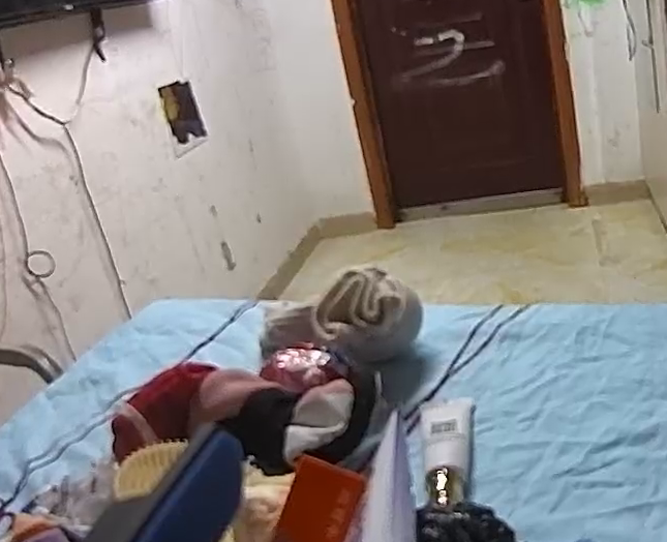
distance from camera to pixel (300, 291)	2.44 m
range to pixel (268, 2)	2.54 m
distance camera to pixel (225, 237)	2.16 m
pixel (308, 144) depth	2.77 m
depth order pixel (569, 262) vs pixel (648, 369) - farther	pixel (569, 262)
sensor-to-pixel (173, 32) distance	1.91 m
